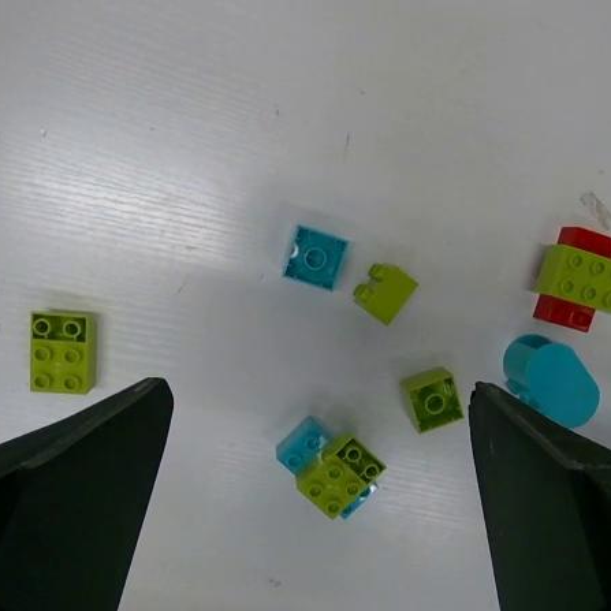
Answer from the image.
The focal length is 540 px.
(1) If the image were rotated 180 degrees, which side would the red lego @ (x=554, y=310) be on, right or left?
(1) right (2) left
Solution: 2
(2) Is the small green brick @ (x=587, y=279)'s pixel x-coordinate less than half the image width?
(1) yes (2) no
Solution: 2
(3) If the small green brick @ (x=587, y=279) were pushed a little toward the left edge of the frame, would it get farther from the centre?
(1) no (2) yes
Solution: 1
